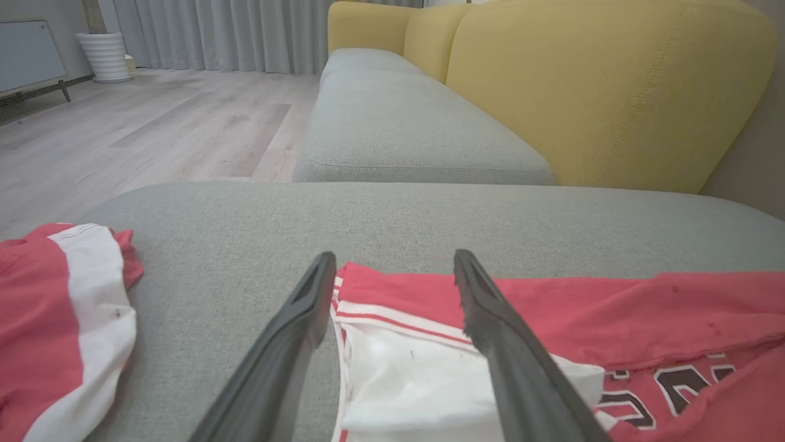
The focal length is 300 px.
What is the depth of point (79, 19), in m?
2.215
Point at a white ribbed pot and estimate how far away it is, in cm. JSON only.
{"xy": [102, 46], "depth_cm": 228.2}
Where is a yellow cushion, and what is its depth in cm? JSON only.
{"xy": [434, 20], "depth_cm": 162.9}
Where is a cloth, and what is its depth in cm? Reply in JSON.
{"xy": [69, 267], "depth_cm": 20.5}
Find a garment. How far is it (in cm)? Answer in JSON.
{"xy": [679, 332], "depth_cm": 20.7}
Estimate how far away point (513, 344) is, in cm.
6.9
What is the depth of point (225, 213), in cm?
33.1
